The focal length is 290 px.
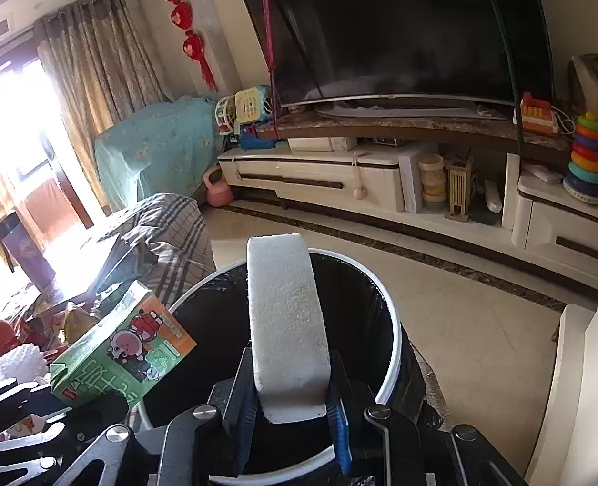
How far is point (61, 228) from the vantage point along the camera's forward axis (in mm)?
2886

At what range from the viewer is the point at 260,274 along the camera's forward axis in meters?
0.13

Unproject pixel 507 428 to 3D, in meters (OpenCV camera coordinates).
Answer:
(0.470, 0.384, 0.423)

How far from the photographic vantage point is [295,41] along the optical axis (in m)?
1.11

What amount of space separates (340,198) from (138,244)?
0.94 metres

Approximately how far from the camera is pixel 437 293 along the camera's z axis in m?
0.82

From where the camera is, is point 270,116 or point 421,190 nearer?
point 421,190

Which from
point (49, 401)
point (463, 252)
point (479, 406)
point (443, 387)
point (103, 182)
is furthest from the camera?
point (103, 182)

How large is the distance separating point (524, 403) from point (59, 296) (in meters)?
0.96

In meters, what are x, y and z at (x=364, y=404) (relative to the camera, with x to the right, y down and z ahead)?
(0.021, 0.049, 0.079)

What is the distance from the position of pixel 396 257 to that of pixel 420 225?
148 millimetres

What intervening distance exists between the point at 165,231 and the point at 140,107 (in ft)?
7.72

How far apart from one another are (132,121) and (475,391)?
2.54 metres

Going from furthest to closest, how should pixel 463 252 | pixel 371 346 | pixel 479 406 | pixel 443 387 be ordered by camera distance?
pixel 463 252 → pixel 443 387 → pixel 479 406 → pixel 371 346

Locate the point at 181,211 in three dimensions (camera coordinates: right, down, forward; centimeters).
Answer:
(-27.3, -7.9, 65.1)

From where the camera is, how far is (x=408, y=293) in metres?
0.85

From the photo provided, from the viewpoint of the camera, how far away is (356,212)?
3.995ft

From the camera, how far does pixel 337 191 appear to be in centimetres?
118.5

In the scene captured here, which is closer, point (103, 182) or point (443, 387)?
point (443, 387)

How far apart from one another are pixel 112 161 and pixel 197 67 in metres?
0.90

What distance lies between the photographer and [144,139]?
166.7cm

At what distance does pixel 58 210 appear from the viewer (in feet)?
9.26

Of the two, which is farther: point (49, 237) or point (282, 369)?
point (49, 237)
